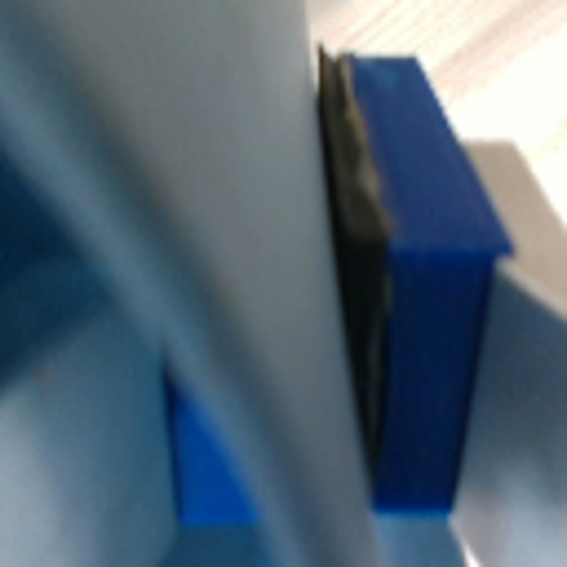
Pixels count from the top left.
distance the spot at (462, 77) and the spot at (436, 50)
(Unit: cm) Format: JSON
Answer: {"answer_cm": 0.9}
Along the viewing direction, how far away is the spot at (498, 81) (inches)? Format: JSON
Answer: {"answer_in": 5.8}
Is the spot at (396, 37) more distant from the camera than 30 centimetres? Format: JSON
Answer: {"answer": false}
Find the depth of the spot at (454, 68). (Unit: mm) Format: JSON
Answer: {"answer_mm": 146}
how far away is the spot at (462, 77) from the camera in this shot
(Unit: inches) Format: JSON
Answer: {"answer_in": 5.8}
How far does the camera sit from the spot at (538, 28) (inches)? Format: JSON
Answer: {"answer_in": 5.6}
